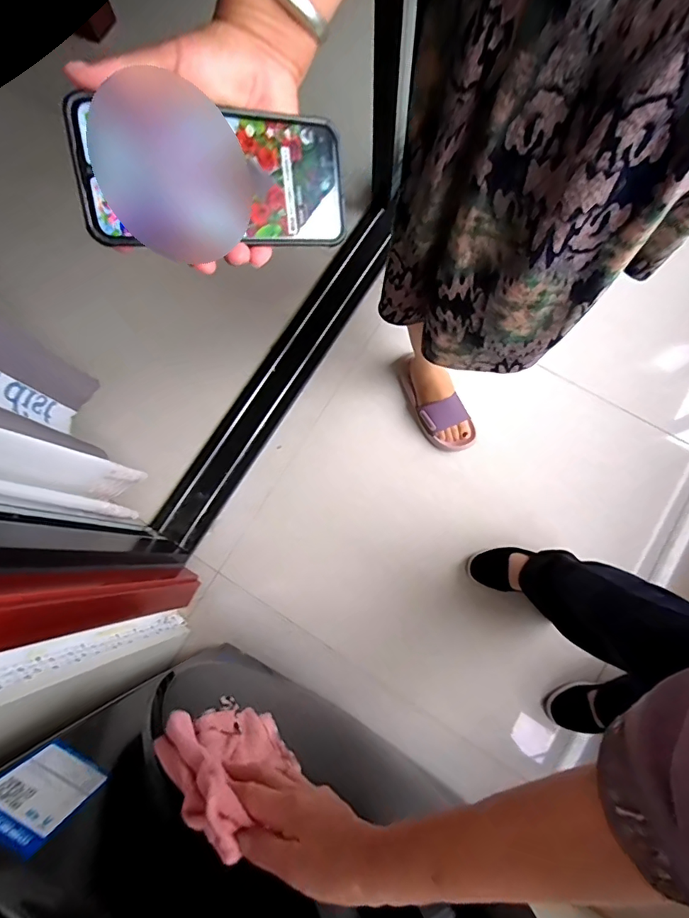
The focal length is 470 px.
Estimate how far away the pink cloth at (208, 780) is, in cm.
42.1
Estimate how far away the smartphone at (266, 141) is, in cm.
28.6
